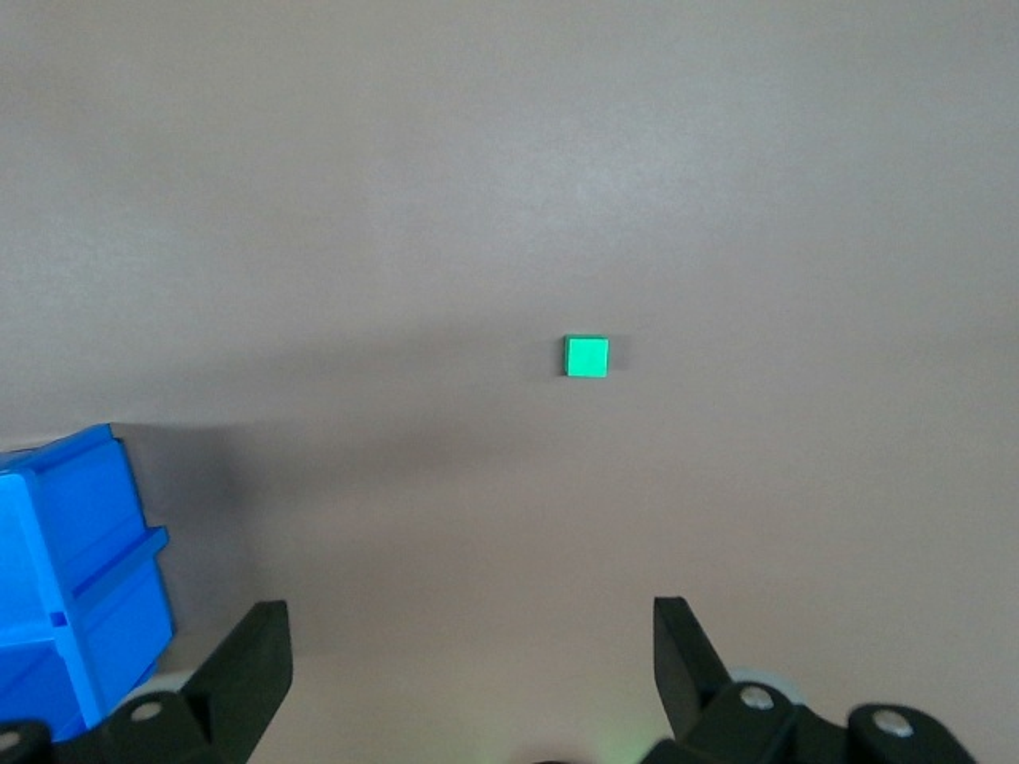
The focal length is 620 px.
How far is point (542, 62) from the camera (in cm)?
53.8
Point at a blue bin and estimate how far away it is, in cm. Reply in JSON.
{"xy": [86, 627], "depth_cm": 50.9}
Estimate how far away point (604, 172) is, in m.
0.559
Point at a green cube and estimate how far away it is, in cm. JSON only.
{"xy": [585, 354], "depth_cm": 56.2}
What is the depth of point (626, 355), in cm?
59.7
